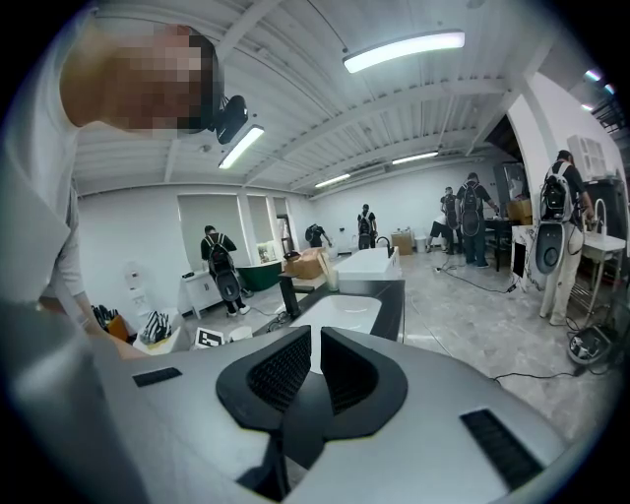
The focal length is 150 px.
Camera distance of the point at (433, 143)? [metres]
roughly 2.36 m
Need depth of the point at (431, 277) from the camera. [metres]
roughly 2.21 m
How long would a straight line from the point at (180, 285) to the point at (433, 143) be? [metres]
roughly 6.11 m
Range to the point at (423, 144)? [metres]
roughly 2.49 m
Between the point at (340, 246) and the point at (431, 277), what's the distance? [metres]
roughly 3.29 m
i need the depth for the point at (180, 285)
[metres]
roughly 2.29 m
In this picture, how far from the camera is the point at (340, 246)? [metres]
roughly 5.21 m
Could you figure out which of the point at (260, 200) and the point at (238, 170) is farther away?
the point at (260, 200)
